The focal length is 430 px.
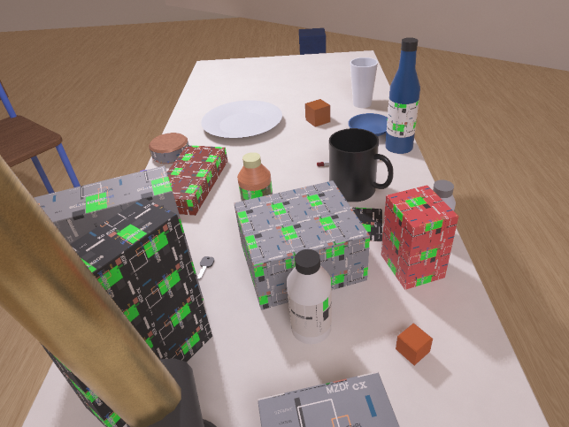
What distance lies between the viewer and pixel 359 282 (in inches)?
25.47

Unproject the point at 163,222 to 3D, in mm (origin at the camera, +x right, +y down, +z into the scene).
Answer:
(-125, 9, 449)

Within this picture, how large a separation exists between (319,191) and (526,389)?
37.5 centimetres

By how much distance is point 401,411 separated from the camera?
495 millimetres

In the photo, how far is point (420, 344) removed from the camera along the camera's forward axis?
524mm

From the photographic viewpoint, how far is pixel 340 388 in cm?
44.0

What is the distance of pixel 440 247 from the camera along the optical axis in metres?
0.59

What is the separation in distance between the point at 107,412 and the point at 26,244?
12.82 inches

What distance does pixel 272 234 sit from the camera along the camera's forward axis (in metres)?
0.61

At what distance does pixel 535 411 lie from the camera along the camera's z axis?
0.48 metres

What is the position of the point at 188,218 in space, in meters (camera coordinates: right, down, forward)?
(-0.174, 0.010, 0.795)

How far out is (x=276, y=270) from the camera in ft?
1.91

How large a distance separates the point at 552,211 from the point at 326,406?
1.92 metres

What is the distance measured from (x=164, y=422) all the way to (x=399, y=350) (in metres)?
0.31

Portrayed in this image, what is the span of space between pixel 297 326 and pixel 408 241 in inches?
7.29

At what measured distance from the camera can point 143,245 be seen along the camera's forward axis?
1.432 ft

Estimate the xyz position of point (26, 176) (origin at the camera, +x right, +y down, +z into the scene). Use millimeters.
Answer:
(-1468, -212, 2498)

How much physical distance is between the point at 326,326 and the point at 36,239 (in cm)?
39.9
